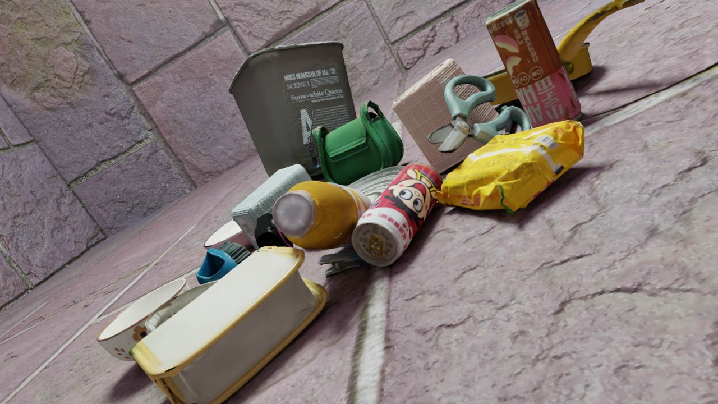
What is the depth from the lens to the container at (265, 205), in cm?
79.2
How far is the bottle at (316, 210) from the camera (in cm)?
51.9
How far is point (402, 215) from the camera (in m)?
0.505
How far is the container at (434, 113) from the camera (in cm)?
67.0
